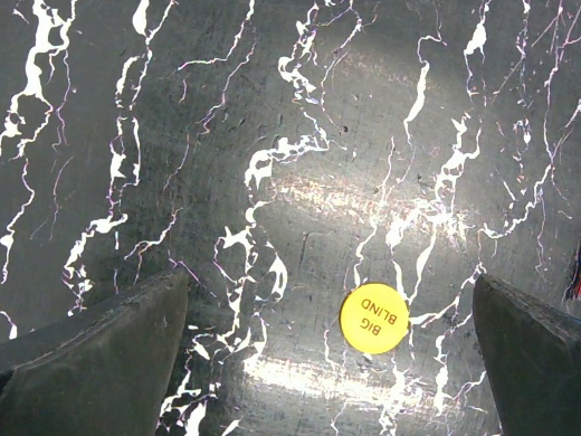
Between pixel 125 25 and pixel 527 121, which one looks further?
pixel 527 121

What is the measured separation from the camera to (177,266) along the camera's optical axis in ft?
1.060

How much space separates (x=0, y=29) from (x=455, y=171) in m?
0.316

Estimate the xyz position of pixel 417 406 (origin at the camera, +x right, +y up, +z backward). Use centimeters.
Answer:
(9.1, -13.5, -33.7)

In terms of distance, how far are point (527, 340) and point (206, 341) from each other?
0.822ft

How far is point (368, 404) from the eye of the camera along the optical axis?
0.332 meters

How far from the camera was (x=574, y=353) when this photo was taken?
0.082 m

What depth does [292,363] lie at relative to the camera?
0.328 m

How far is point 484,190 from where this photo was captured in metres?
0.352

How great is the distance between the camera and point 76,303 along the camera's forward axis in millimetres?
315

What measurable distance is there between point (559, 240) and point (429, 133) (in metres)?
0.134

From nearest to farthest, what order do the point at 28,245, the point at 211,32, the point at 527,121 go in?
the point at 28,245 → the point at 211,32 → the point at 527,121

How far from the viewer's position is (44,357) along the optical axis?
0.084 metres

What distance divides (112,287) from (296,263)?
119 millimetres

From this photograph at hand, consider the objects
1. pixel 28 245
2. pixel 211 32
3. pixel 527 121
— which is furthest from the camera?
pixel 527 121

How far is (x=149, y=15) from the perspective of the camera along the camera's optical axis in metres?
0.330

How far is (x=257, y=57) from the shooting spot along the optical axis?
33.7cm

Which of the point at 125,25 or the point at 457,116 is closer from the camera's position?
the point at 125,25

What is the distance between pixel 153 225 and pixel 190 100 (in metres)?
0.086

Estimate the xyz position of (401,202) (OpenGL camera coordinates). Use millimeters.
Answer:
(81, 11, -343)

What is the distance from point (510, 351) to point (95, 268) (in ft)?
0.884

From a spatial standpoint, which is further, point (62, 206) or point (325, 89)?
point (325, 89)

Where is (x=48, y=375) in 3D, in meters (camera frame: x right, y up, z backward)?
(-0.039, -0.026, -0.082)
